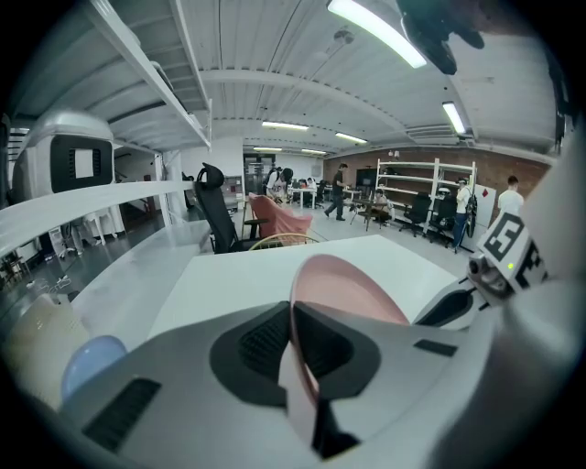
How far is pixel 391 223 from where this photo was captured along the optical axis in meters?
3.641

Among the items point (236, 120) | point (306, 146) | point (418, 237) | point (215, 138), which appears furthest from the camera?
point (306, 146)

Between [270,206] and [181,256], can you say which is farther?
[270,206]

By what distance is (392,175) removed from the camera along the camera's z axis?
12.222 feet

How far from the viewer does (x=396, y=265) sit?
38.2cm

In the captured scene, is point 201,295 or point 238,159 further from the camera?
point 238,159

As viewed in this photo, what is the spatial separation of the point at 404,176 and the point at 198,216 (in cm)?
529.1

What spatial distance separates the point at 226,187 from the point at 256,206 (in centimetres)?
389.0

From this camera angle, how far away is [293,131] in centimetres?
404.4

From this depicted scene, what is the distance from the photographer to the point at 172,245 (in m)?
0.766

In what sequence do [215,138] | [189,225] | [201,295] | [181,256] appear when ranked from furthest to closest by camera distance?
[215,138]
[189,225]
[181,256]
[201,295]

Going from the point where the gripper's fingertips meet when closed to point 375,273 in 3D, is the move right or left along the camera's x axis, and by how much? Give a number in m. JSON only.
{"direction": "right", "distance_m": 0.232}

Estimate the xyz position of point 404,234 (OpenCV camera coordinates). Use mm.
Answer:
(2841, 22, 2921)

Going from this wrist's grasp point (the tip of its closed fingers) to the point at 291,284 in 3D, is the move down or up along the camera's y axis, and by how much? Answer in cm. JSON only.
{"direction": "down", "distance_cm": 7.1}

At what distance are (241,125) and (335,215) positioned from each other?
4.079m

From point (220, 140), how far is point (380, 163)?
554.5 centimetres

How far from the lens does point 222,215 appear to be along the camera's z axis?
943 millimetres

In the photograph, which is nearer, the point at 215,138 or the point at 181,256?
the point at 181,256

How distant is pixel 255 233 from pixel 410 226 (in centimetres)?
412.0

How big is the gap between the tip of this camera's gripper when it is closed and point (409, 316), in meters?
0.285

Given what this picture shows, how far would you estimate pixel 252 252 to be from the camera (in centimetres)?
45.9

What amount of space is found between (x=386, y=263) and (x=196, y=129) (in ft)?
4.374

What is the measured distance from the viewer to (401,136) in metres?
3.189

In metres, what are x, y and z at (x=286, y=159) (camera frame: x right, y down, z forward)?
(-0.211, -2.784, 4.862)

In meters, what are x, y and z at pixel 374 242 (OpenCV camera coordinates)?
(0.353, 0.039, 0.533)

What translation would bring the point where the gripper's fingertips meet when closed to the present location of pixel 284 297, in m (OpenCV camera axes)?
(-0.024, 0.086, 0.174)

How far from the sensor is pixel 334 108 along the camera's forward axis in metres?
2.551
